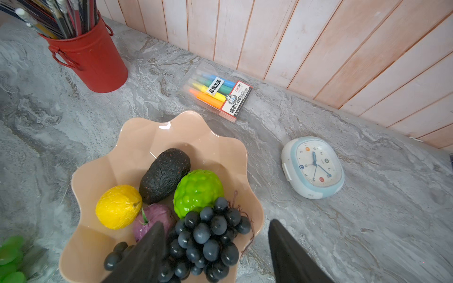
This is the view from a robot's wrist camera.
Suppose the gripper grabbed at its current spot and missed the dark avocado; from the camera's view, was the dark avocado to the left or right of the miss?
left

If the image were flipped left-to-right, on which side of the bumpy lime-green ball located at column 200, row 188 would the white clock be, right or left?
left

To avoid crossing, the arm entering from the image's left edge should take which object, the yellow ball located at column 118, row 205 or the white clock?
the yellow ball

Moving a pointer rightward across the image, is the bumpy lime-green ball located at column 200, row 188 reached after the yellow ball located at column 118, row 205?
yes

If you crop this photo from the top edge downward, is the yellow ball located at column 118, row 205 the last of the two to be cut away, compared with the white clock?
yes

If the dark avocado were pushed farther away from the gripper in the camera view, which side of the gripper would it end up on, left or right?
left

